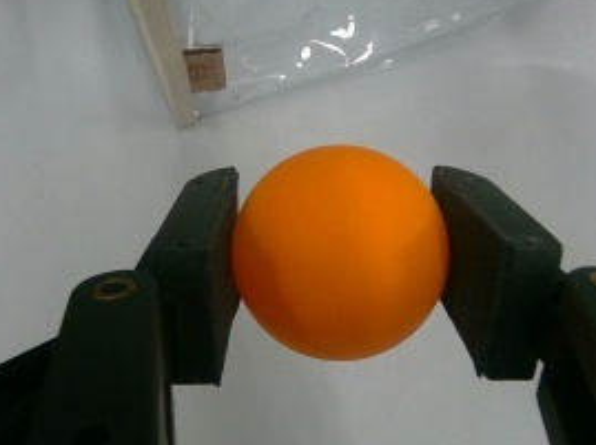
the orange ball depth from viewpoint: 3 in.
